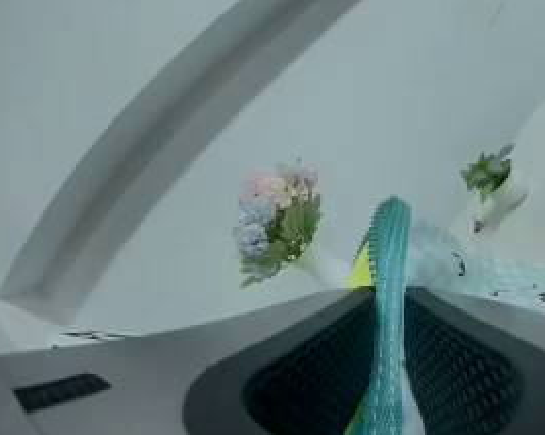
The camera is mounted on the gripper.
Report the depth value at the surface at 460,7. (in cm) 68.9 cm or so.
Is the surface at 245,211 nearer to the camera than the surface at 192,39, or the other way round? Closer: the surface at 245,211
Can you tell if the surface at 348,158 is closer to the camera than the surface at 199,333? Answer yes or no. no
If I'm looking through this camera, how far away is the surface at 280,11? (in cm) I'd say 77.1 cm.
